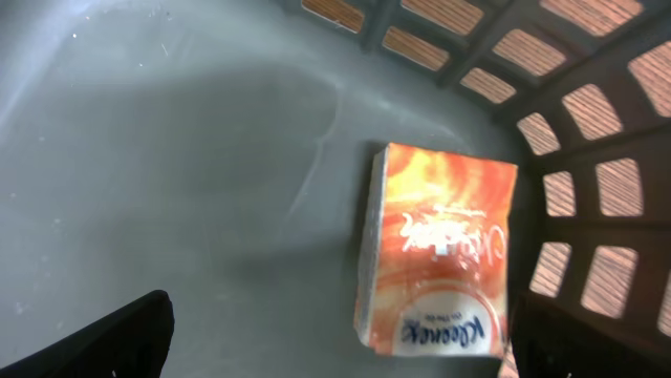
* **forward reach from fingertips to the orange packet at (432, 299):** 2 cm.
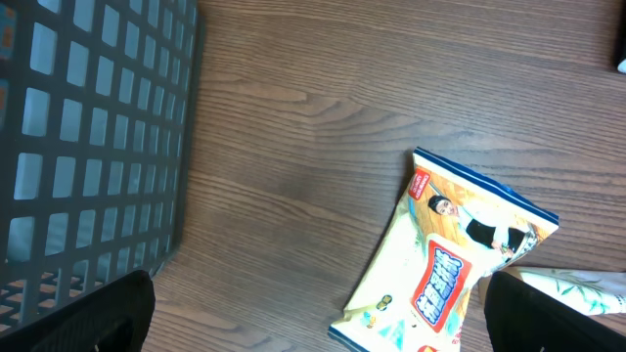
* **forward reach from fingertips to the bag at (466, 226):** 16 cm.
